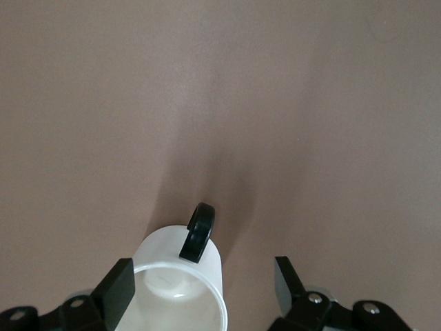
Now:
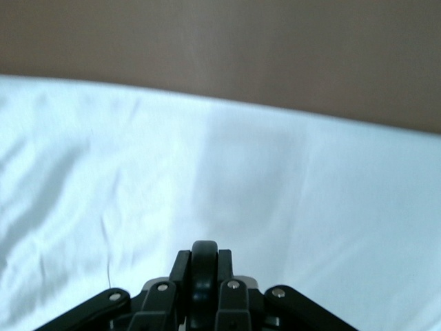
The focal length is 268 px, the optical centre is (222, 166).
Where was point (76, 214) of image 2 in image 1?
out of view
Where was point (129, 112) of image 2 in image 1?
out of view
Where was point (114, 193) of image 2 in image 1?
out of view
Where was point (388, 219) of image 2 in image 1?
out of view
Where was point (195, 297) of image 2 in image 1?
moved
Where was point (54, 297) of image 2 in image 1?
out of view
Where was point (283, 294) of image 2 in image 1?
on the gripper
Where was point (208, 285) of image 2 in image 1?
moved
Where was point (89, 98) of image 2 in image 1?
out of view
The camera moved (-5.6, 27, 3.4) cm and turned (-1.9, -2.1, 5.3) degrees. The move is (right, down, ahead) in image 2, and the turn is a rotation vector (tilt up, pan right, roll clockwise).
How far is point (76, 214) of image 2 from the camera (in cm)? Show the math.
Match in image 1: out of view, so can't triangulate
Depth ~ 28.9 cm
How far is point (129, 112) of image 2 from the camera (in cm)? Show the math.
Match in image 1: out of view, so can't triangulate
Depth ~ 27.0 cm
